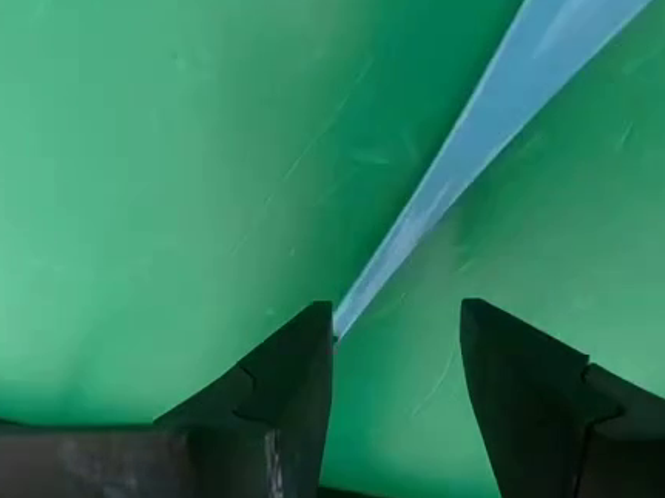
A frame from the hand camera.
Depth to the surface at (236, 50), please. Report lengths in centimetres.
9.8 cm.

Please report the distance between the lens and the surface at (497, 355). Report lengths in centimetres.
8.4 cm.

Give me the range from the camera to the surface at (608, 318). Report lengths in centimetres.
12.1 cm.

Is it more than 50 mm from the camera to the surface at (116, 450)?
Nope.

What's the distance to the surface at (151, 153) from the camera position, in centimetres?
11.3 cm.

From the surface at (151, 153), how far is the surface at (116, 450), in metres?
0.089 m.

